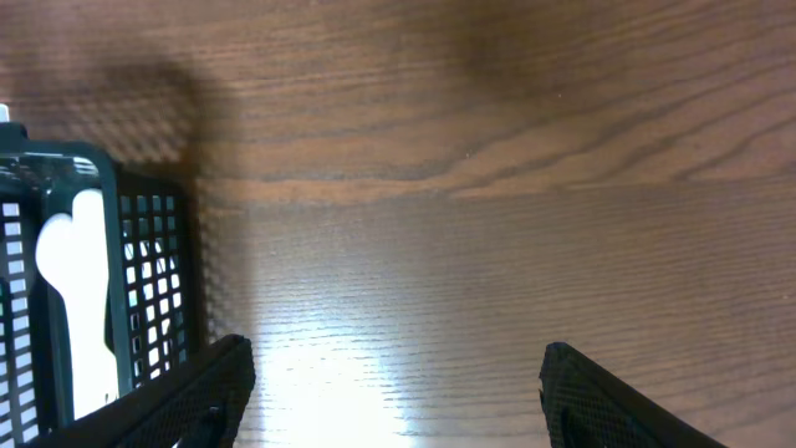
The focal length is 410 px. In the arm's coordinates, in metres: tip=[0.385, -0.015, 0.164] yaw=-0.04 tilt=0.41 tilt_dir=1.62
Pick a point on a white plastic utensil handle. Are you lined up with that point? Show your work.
White plastic utensil handle: pixel (70, 247)
Where the gripper would land: (405, 269)
Offset right in the picture ≈ -0.223 m
Offset up in the picture ≈ 0.013 m
Picture right, in the arm's axes = (cos(yaw), sin(yaw)) = (cos(-0.04), sin(-0.04)) = (0.999, -0.040)
Picture up, in the arm's axes = (-sin(yaw), cos(yaw)) = (0.040, 0.999)
Move = offset right × picture right + offset up × picture up = -0.223 × (0.999, -0.040) + 0.013 × (0.040, 0.999) = (-0.222, 0.022) m
Target = tip + move = (0.385, -0.015) + (-0.222, 0.022) = (0.163, 0.007) m
Distance to move = √((-0.222)² + 0.022²) = 0.223 m
Lined up (within 0.02 m)? 0.223 ≥ 0.02, so no
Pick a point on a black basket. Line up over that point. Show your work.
Black basket: pixel (34, 372)
Where the gripper would land: (405, 269)
Offset right in the picture ≈ -0.244 m
Offset up in the picture ≈ -0.071 m
Picture right, in the arm's axes = (cos(yaw), sin(yaw)) = (cos(-0.04), sin(-0.04)) = (0.999, -0.040)
Picture up, in the arm's axes = (-sin(yaw), cos(yaw)) = (0.040, 0.999)
Move = offset right × picture right + offset up × picture up = -0.244 × (0.999, -0.040) + (-0.071) × (0.040, 0.999) = (-0.247, -0.061) m
Target = tip + move = (0.385, -0.015) + (-0.247, -0.061) = (0.138, -0.076) m
Distance to move = √((-0.247)² + (-0.061)²) = 0.254 m
Lined up before moving (within 0.02 m)? 0.254 ≥ 0.02, so no
